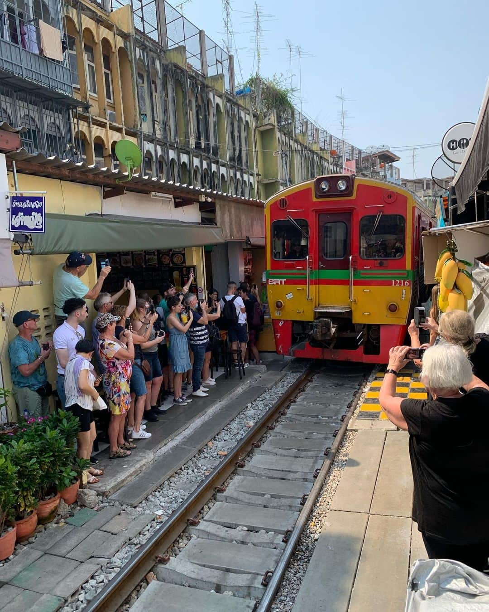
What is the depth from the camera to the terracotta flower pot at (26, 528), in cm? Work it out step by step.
Edge pixels: (35, 510), (17, 542)
Physical span across the view ≈ 29.7 cm
Span in pixels = √((35 − 17)² + (542 − 510)²) = 37 px
Focal length ≈ 480 px
Depth = focal length × physical span ÷ span in pixels = 480 × 29.7 ÷ 37 = 385.3 cm
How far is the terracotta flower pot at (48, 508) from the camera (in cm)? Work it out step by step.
Edge pixels: (58, 493), (40, 523)
Physical span across the view ≈ 30.5 cm
Span in pixels = √((58 − 40)² + (523 − 493)²) = 35 px
Depth = focal length × physical span ÷ span in pixels = 480 × 30.5 ÷ 35 = 418.3 cm
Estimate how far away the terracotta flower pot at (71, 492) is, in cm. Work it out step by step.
Edge pixels: (79, 480), (67, 505)
Physical span across the view ≈ 25.7 cm
Span in pixels = √((79 − 67)² + (505 − 480)²) = 28 px
Depth = focal length × physical span ÷ span in pixels = 480 × 25.7 ÷ 28 = 440.6 cm
